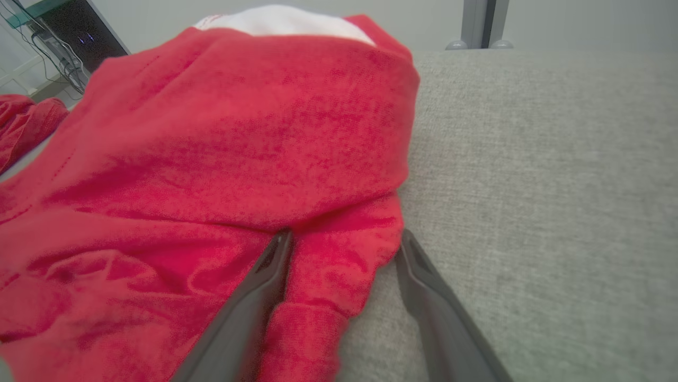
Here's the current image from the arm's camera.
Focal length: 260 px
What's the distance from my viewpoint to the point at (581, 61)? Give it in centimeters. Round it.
12 centimetres.
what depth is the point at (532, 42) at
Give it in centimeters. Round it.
41 centimetres.
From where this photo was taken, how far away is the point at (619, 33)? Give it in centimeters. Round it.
35 centimetres.
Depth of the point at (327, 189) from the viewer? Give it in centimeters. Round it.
9 centimetres.
